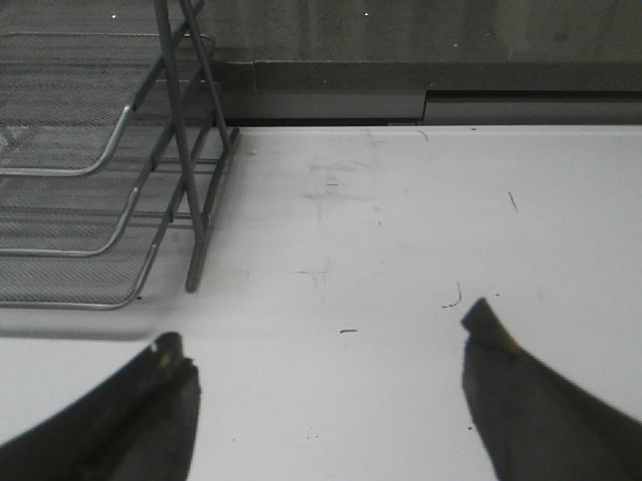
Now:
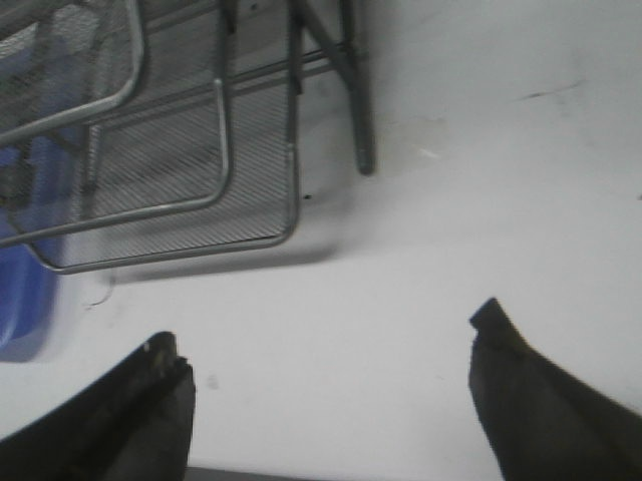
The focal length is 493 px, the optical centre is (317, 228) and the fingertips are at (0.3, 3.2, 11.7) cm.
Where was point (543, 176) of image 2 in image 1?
[296, 313]
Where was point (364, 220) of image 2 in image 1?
[177, 319]
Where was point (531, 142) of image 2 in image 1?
[294, 294]
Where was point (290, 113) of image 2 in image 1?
[161, 230]
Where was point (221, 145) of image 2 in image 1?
[118, 223]
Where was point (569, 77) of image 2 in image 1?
[322, 268]
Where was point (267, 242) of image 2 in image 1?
[107, 306]
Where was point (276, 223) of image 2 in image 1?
[119, 296]
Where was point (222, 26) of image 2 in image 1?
[148, 166]
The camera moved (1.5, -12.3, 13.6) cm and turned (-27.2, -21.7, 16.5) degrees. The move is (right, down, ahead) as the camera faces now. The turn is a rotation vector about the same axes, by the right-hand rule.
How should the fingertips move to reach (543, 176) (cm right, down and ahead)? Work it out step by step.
Match in image 1: (296, 313)
Lens distortion: small
Corrected for the turn = (296, 313) rotated by (27.2, 21.7, -16.5) degrees = (484, 44)
Parallax in y = 44 - 176 = -132 px
Pixels from centre = 44 - 228 = -184 px
Depth = (focal length * move down - pixels from centre * move ahead) / parallax = (493 * (-12.3) - (-184) * 13.6) / (-132) = (-6063.9 - (-2502.4)) / (-132) = -3561.5 / (-132) = 27.0 cm
Right of the camera: about 12.2 cm
Down from the camera: about -2.8 cm
Offset = (right, down, depth) - fingertips = (12.2, -2.8, 27.0) - (0.3, 3.2, 11.7) = (11.9, -6.0, 15.3) cm
Is that point where the fingertips would close? no
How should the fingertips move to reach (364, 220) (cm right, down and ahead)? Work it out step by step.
Match in image 1: (177, 319)
Lens distortion: small
Corrected for the turn = (177, 319) rotated by (27.2, 21.7, -16.5) degrees = (364, 90)
Parallax in y = 90 - 220 = -130 px
Pixels from centre = 90 - 228 = -138 px
Depth = (focal length * move down - pixels from centre * move ahead) / parallax = (493 * (-12.3) - (-138) * 13.6) / (-130) = (-6063.9 - (-1876.8)) / (-130) = -4187.1 / (-130) = 32.2 cm
Right of the camera = (x - centre x) * depth / focal length = (364 - 317) * 32.2 / 493 = 3.1 cm
Down from the camera = (y - centre y) * depth / focal length = (220 - 228) * 32.2 / 493 = -0.5 cm
Offset = (right, down, depth) - fingertips = (3.1, -0.5, 32.2) - (0.3, 3.2, 11.7) = (2.8, -3.7, 20.5) cm
Is that point where the fingertips would close? no
